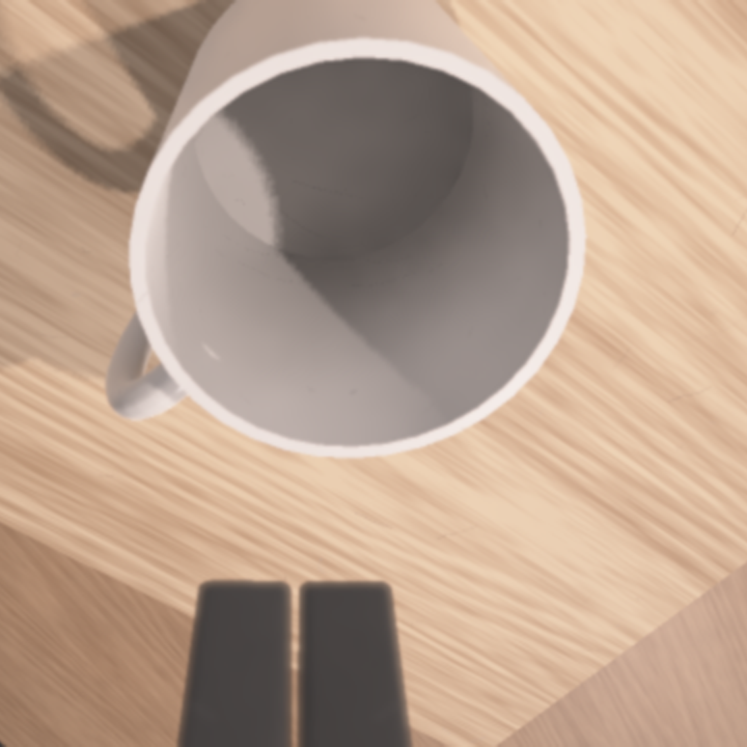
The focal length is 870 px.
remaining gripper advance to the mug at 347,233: 19cm.
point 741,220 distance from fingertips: 25cm.
